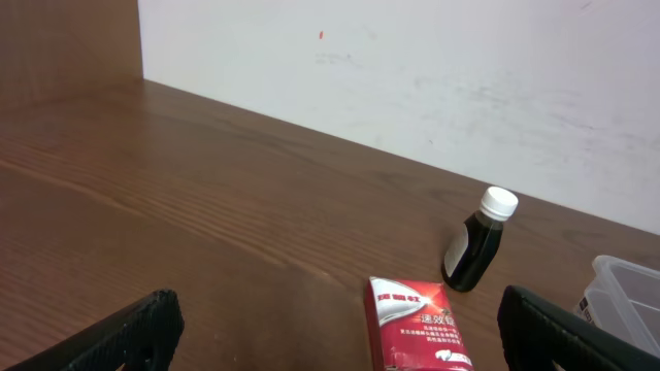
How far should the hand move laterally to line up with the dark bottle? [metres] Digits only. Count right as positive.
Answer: +0.141
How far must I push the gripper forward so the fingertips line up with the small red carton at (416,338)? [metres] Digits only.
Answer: 0.102
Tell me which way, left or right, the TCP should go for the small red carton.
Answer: right
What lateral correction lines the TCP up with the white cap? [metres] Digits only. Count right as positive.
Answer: +0.153
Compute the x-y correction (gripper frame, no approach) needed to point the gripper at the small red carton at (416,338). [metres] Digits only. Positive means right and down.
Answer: [+0.063, +0.139]
